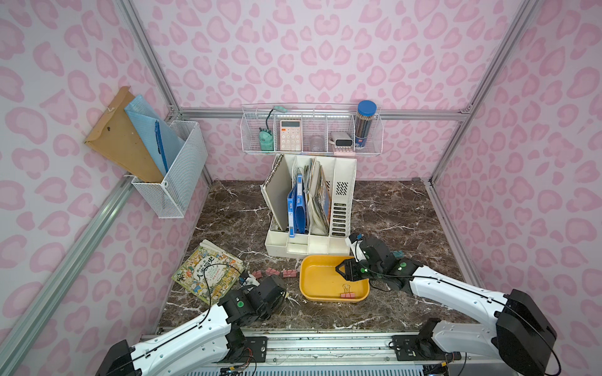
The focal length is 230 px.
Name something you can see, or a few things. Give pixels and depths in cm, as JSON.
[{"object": "green desk lamp", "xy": [266, 138], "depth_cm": 92.4}, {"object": "clear glass jar", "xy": [316, 143], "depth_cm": 97.2}, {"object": "grey spiral notebook", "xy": [275, 186], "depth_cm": 83.0}, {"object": "white digital clock", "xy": [340, 140], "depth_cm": 88.6}, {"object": "pink white calculator", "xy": [290, 134], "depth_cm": 96.8}]
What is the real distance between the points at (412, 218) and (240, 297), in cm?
82.7
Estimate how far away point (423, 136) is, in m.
1.078
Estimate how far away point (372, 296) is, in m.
0.855
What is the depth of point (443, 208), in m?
1.168
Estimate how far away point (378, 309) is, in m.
0.828
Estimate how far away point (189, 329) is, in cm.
49.3
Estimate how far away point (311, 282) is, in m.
0.894
